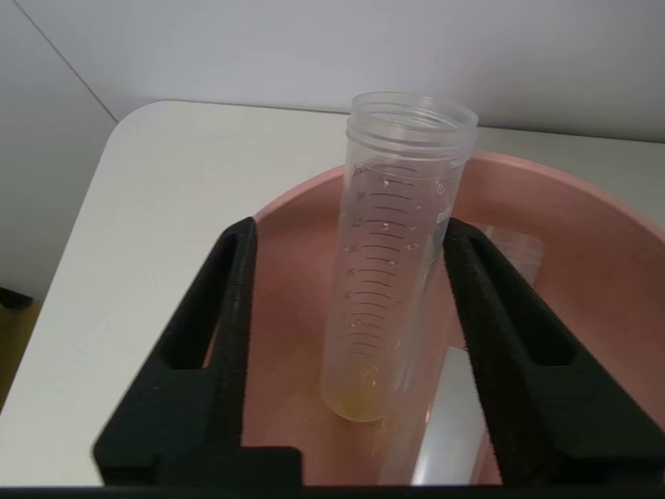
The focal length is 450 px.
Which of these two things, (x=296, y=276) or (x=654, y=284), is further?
(x=296, y=276)

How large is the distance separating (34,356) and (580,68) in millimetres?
265

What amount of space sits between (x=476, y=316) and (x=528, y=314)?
0.010m

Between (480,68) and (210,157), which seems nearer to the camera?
(480,68)

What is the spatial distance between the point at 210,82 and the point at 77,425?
0.553ft

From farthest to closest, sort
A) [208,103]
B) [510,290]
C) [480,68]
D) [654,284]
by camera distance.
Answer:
1. [208,103]
2. [480,68]
3. [654,284]
4. [510,290]

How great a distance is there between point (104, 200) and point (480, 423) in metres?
0.198

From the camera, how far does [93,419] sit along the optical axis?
18.7cm

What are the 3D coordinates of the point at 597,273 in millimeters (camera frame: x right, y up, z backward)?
(79, -7, -137)

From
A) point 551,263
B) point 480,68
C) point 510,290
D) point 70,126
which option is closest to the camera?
point 510,290

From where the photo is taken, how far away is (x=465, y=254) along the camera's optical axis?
10.6 cm

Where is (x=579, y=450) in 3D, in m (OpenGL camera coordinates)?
(0.034, -0.027, -0.062)

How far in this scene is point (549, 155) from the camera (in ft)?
0.694

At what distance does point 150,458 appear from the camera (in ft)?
0.198

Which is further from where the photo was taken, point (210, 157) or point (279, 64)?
point (210, 157)

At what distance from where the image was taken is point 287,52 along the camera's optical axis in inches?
7.60

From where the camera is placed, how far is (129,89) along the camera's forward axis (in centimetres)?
23.0

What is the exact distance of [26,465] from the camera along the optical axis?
18.3cm

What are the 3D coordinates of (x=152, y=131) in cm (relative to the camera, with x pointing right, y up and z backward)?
(-9.7, 6.3, -23.4)

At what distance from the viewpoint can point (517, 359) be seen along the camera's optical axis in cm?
7.8

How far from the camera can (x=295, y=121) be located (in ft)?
0.748

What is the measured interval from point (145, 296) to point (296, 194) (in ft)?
0.370
